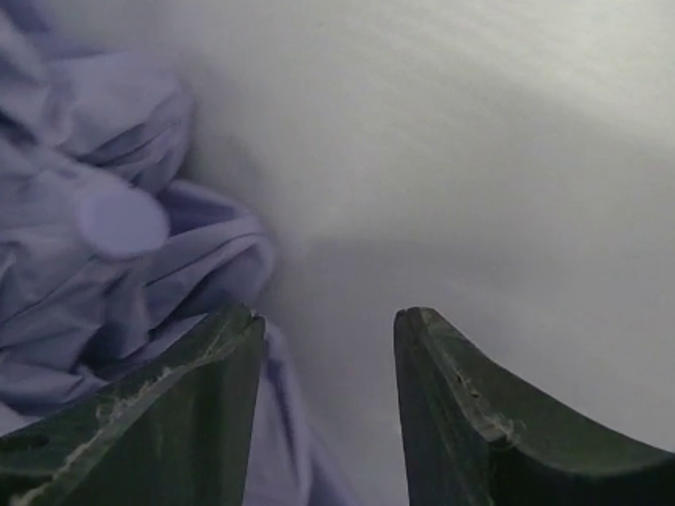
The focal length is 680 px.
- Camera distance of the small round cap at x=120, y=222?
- Somewhere near 14.1cm.
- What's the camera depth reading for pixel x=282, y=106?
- Around 16.5cm.
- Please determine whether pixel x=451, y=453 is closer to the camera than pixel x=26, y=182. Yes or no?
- Yes
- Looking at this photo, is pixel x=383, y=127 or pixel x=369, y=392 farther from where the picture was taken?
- The more distant is pixel x=369, y=392.
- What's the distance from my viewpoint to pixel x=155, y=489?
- 6.8cm from the camera.
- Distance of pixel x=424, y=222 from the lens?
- 16.1cm from the camera.
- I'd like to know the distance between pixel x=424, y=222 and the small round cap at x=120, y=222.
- Close to 6.8cm.
